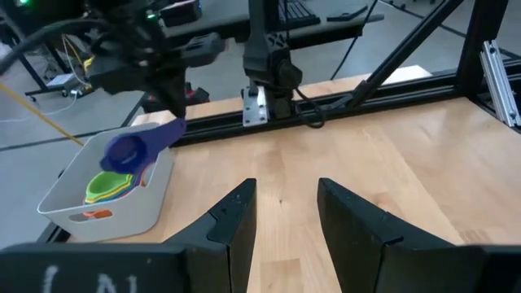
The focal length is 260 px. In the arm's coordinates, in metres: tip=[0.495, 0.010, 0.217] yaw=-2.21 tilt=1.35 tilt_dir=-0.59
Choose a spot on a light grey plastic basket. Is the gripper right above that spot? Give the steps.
Light grey plastic basket: at (130, 213)
Where the gripper would land: below the picture
Offset right in the picture ≈ -0.223 m
Offset up in the picture ≈ 0.166 m
Picture right, in the arm's axes = (cos(yaw), sin(yaw)) = (cos(-2.21), sin(-2.21)) = (-0.597, -0.803)
Picture up, in the arm's axes = (-sin(yaw), cos(yaw)) = (0.803, -0.597)
Move = offset right × picture right + offset up × picture up = -0.223 × (-0.597, -0.803) + 0.166 × (0.803, -0.597) = (0.266, 0.080) m
Goal = tip + move = (0.495, 0.010) + (0.266, 0.080) = (0.761, 0.090) m
Distance to move = √(0.266² + 0.080²) = 0.278 m
Lined up (within 0.02 m)? 0.278 ≥ 0.02, so no
